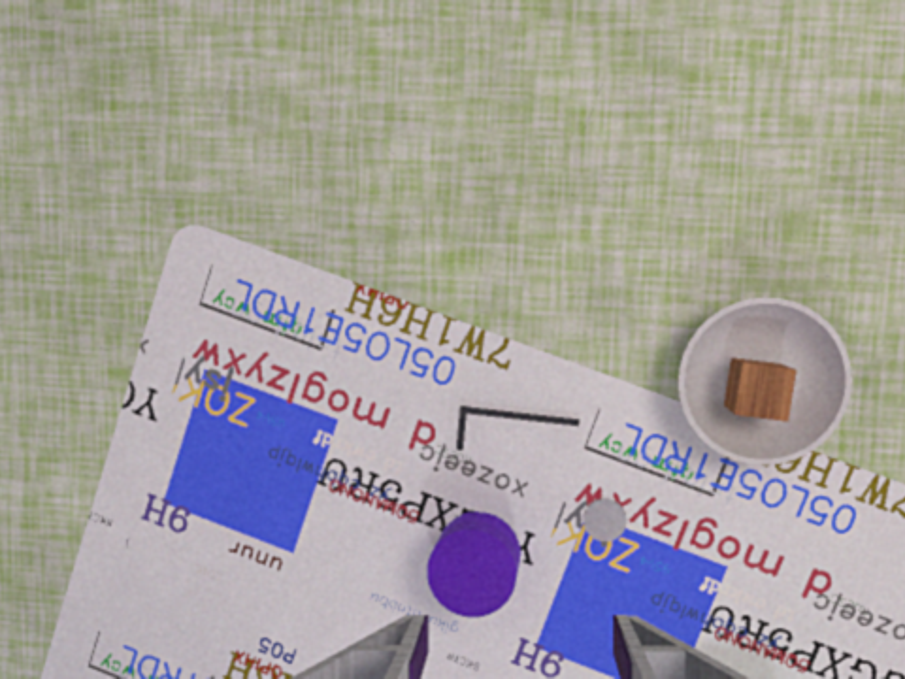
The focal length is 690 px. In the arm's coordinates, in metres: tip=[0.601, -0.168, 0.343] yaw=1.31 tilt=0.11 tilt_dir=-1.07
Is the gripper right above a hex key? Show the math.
Hex key: pixel (506, 415)
Going straight down, the gripper lands at: (555, 405)
Offset right in the image ≈ -0.028 m
Offset up in the image ≈ -0.005 m
Image right, in the arm's axes = (cos(yaw), sin(yaw)) = (cos(1.31), sin(1.31)) = (0.258, 0.966)
Image up, in the arm's axes = (-sin(yaw), cos(yaw)) = (-0.966, 0.258)
Move = offset right * image right + offset up * image up = -0.028 * (0.258, 0.966) + (-0.005) * (-0.966, 0.258) = (-0.002, -0.028) m
Goal = tip + move = (0.601, -0.168) + (-0.002, -0.028) = (0.599, -0.196) m
Length of the move = sqrt((-0.002)^2 + (-0.028)^2) = 0.028 m
Lined up (within 0.02 m)? 0.028 >= 0.02, so no
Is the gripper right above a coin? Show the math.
Coin: pixel (604, 519)
Going straight down, the gripper lands at: (555, 405)
Offset right in the image ≈ 0.029 m
Offset up in the image ≈ -0.065 m
Image right, in the arm's axes = (cos(yaw), sin(yaw)) = (cos(1.31), sin(1.31)) = (0.258, 0.966)
Image up, in the arm's axes = (-sin(yaw), cos(yaw)) = (-0.966, 0.258)
Move = offset right * image right + offset up * image up = 0.029 * (0.258, 0.966) + (-0.065) * (-0.966, 0.258) = (0.070, 0.011) m
Goal = tip + move = (0.601, -0.168) + (0.070, 0.011) = (0.671, -0.157) m
Length of the move = sqrt(0.070^2 + 0.011^2) = 0.071 m
Lined up (within 0.02 m)? 0.071 >= 0.02, so no
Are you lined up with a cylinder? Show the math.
Cylinder: pixel (474, 564)
Going straight down, the gripper lands at: (555, 405)
Offset right in the image ≈ -0.042 m
Offset up in the image ≈ -0.083 m
Image right, in the arm's axes = (cos(yaw), sin(yaw)) = (cos(1.31), sin(1.31)) = (0.258, 0.966)
Image up, in the arm's axes = (-sin(yaw), cos(yaw)) = (-0.966, 0.258)
Move = offset right * image right + offset up * image up = -0.042 * (0.258, 0.966) + (-0.083) * (-0.966, 0.258) = (0.069, -0.062) m
Goal = tip + move = (0.601, -0.168) + (0.069, -0.062) = (0.670, -0.230) m
Length of the move = sqrt(0.069^2 + (-0.062)^2) = 0.093 m
Lined up (within 0.02 m)? 0.093 >= 0.02, so no
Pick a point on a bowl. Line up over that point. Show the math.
Bowl: pixel (777, 344)
Going straight down, the gripper lands at: (555, 405)
Offset right in the image ≈ 0.121 m
Offset up in the image ≈ 0.036 m
Image right, in the arm's axes = (cos(yaw), sin(yaw)) = (cos(1.31), sin(1.31)) = (0.258, 0.966)
Image up, in the arm's axes = (-sin(yaw), cos(yaw)) = (-0.966, 0.258)
Move = offset right * image right + offset up * image up = 0.121 * (0.258, 0.966) + 0.036 * (-0.966, 0.258) = (-0.004, 0.126) m
Goal = tip + move = (0.601, -0.168) + (-0.004, 0.126) = (0.597, -0.042) m
Length of the move = sqrt((-0.004)^2 + 0.126^2) = 0.126 m
Lined up already (within 0.02 m)? 0.126 >= 0.02, so no
